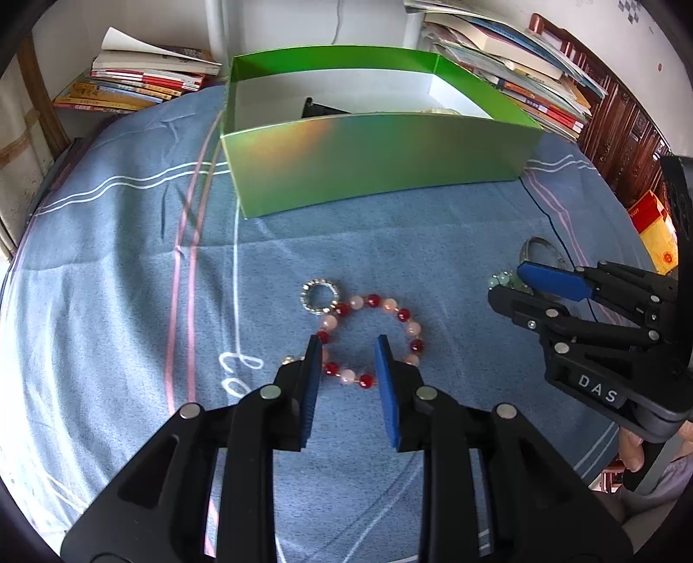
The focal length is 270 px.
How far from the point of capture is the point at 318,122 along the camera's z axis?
0.128 meters

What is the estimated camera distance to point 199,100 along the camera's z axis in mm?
270

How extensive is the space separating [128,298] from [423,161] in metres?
0.237

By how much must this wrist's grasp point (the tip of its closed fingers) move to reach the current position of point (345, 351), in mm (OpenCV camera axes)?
(0, 8, 12)

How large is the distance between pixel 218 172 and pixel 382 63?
249 millimetres

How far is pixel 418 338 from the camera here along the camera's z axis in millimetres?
149

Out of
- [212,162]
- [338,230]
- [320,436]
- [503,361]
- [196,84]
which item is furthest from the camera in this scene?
[196,84]

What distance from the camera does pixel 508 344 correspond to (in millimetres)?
149

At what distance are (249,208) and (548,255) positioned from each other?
0.827 ft

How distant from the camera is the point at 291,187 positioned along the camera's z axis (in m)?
0.167

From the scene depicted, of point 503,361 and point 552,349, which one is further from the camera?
point 503,361

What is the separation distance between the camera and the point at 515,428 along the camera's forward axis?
5.5 centimetres

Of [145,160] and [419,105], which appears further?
[419,105]

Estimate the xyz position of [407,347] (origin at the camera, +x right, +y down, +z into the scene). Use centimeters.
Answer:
(3.5, 4.1, 14.6)

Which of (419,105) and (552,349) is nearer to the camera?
(552,349)

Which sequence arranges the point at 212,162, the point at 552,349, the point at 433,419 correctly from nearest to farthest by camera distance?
1. the point at 433,419
2. the point at 552,349
3. the point at 212,162

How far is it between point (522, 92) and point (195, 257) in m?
0.463

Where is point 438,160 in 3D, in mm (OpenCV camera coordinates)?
(70, -88, 182)

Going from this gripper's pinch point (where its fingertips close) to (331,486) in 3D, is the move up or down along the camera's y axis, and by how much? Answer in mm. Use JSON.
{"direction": "down", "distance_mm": 74}

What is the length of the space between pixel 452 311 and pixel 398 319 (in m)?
0.038

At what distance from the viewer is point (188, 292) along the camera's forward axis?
15.1cm

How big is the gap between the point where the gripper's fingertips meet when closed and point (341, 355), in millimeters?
15

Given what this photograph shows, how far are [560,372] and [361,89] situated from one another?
1.191ft

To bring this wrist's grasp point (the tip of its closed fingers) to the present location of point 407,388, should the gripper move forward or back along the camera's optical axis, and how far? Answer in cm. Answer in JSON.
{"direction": "back", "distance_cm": 4.8}

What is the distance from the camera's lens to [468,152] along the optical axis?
0.593 ft

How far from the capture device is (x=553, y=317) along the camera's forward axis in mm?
100

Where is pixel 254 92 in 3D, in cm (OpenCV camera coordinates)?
(-11.0, -21.9, 24.9)
